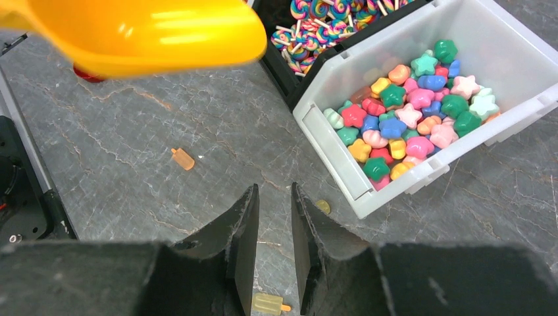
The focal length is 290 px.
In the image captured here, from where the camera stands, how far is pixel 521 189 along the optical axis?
249mm

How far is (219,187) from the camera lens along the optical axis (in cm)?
30.2

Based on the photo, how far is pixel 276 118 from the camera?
1.041 ft

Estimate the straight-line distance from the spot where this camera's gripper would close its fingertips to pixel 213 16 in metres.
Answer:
0.107

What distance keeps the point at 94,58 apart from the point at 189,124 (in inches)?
7.79

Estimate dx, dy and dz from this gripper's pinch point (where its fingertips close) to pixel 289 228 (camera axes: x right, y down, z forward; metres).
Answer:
(0.013, 0.050, 0.125)

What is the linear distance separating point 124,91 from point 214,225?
0.350 meters

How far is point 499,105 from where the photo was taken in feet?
0.838

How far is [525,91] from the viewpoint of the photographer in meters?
0.231

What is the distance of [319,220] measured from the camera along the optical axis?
0.095m

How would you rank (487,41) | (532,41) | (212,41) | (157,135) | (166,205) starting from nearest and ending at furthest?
1. (212,41)
2. (532,41)
3. (487,41)
4. (166,205)
5. (157,135)

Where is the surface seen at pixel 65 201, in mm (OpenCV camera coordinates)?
(-249, 50, 331)

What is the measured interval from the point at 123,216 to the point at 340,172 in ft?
0.781

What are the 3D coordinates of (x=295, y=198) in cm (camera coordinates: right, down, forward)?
(0.8, 1.7, 12.1)

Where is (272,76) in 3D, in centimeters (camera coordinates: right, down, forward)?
(-0.5, -8.7, 29.9)

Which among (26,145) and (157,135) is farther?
(26,145)

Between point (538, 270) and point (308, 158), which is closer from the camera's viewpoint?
point (538, 270)

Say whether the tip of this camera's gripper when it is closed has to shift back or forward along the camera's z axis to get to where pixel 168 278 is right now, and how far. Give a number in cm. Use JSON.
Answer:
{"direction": "back", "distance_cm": 11.3}

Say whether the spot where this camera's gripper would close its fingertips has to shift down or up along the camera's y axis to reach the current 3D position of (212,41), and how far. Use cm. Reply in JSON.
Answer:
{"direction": "up", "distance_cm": 8.4}

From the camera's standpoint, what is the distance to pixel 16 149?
359 mm

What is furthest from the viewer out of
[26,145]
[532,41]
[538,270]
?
[26,145]

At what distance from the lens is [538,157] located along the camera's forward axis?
0.839 feet

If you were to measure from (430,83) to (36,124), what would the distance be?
483 millimetres

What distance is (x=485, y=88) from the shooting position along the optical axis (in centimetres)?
26.1

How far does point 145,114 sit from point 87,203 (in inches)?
4.83

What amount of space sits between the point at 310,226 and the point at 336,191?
19.4 centimetres

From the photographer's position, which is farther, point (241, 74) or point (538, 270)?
point (241, 74)
